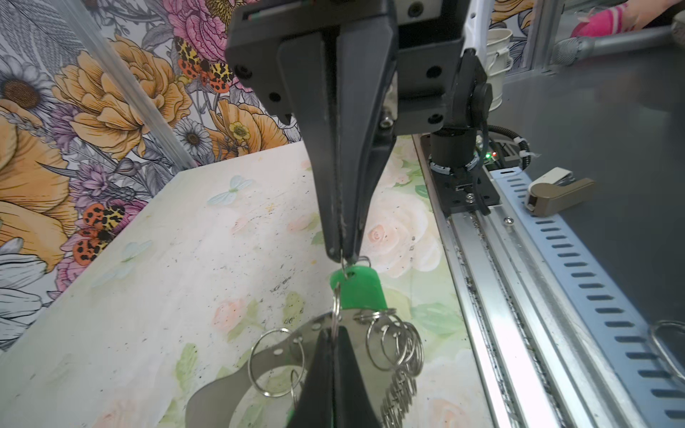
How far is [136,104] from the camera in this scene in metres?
0.72

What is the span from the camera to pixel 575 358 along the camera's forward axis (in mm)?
194

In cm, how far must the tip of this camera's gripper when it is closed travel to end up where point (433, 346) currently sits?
17.9

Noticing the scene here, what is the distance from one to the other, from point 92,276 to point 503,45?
88.6 cm

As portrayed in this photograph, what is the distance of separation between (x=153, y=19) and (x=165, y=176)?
1.339 feet

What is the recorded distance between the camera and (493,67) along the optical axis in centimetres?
42.5

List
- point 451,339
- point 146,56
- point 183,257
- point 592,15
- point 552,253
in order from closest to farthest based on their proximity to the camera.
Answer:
point 451,339, point 552,253, point 183,257, point 592,15, point 146,56

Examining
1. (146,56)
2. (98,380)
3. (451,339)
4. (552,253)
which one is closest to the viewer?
(451,339)

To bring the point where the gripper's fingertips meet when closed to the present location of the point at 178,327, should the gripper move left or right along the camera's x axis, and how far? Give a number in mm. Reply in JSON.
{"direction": "left", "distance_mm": 219}

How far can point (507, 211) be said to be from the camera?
309 millimetres

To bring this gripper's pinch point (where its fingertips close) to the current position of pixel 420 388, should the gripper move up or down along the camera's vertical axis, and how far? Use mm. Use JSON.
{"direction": "down", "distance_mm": 98}

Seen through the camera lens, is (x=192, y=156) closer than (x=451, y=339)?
No

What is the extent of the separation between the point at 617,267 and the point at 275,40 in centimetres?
34.2

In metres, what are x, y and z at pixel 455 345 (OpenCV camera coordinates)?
(0.112, 0.121, 0.225)

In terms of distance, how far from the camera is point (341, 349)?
80 mm

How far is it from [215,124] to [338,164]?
802 millimetres

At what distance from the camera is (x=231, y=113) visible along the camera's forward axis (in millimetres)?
734

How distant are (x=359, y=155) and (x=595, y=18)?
74.9 centimetres

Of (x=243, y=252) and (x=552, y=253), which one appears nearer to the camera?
(x=552, y=253)

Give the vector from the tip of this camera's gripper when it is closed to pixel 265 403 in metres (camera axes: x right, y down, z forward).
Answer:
(-0.069, 0.130, 0.140)

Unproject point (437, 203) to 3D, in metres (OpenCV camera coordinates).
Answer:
(0.151, -0.005, 0.357)

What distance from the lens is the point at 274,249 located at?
1.280ft

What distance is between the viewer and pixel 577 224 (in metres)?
0.27

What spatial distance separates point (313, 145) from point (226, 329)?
0.30m

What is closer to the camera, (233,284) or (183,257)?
(233,284)

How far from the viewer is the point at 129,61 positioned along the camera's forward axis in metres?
0.67

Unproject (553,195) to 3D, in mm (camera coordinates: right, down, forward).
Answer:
(247, -12, 271)
